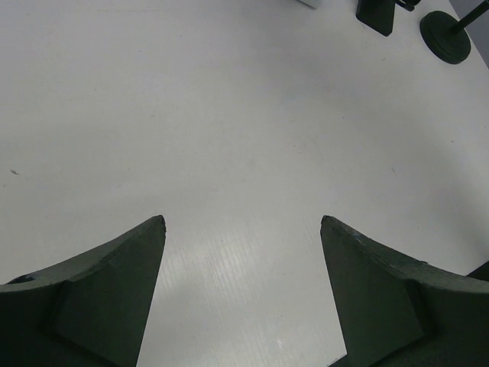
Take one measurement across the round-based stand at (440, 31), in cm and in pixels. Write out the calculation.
True span ~ 10.9 cm
Edge pixels: (427, 14), (463, 60)
Span in the image = sqrt((463 - 427)**2 + (60 - 14)**2) = 58 px
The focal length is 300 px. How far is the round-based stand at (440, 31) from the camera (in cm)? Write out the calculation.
Depth = focal length * true span / span in the image = 300 * 10.9 / 58 = 56.4 cm
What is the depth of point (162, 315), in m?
0.265
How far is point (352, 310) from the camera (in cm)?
10.6
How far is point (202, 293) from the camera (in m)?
0.283
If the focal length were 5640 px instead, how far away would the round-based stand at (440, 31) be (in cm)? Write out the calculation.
Depth = focal length * true span / span in the image = 5640 * 10.9 / 58 = 1059.9 cm
